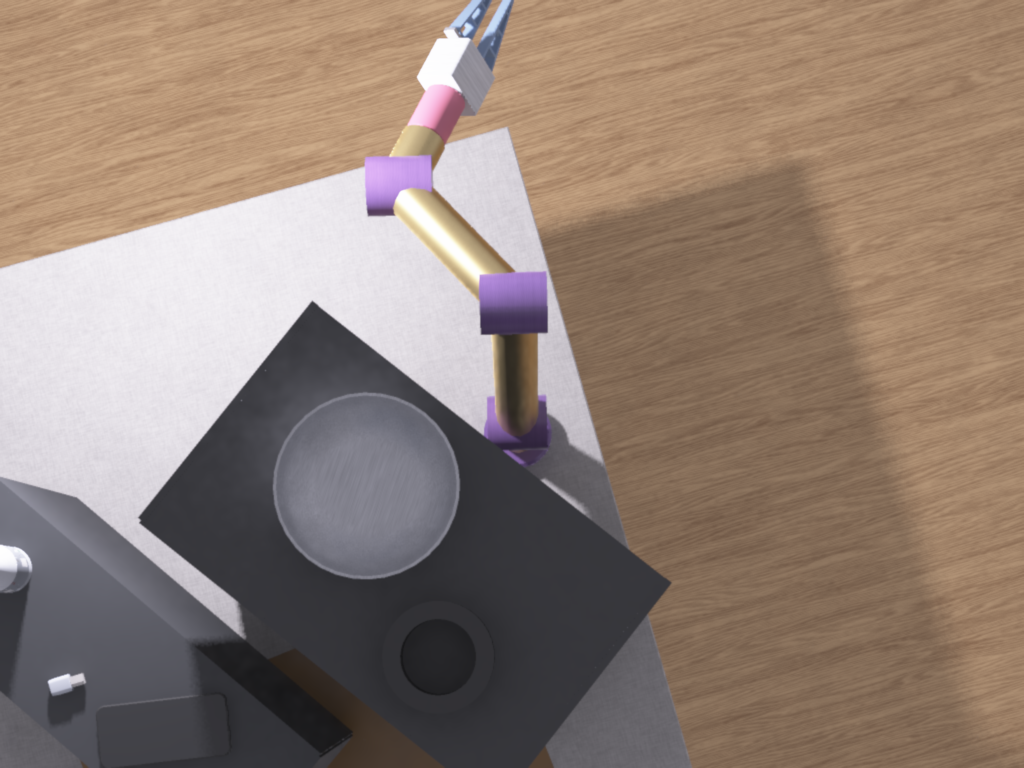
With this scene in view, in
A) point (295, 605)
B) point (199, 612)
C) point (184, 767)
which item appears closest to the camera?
point (295, 605)

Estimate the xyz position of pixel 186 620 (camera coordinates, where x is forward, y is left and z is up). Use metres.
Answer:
(2.741, 0.388, -0.282)

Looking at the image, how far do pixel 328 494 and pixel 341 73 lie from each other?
1.697 m

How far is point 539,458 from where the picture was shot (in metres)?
3.047

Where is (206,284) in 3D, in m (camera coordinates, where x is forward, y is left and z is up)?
(3.106, 0.412, 0.134)

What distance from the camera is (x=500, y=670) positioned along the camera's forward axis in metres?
2.347

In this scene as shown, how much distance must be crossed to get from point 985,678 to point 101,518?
156.1 centimetres

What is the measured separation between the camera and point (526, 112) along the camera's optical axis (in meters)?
3.920

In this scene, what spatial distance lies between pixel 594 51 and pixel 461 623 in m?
1.825

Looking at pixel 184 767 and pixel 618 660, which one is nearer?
pixel 184 767

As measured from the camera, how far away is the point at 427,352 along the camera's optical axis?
3.095m

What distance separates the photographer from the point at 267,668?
115.99 inches

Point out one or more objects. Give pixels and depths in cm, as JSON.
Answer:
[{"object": "bowl", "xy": [366, 485], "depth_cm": 236.3}]

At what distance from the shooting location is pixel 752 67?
12.878 feet

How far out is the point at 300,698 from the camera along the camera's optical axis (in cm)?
292.1

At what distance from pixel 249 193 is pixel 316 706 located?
1203mm

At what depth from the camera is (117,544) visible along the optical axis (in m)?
2.925

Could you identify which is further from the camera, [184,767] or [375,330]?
[375,330]
